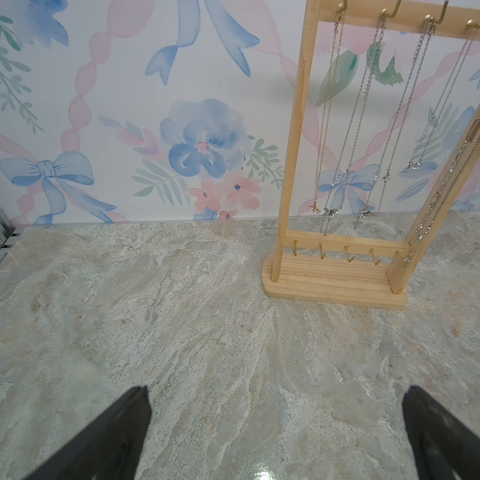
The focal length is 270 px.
the wooden jewelry stand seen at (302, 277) lateral position vs fingertips (inches) = right 1.7
Euclidean distance to the gold hook seen at (470, 24) from fingertips (inches) = 12.8
forward TCP travel left to the wooden jewelry stand (inches) = 12.8
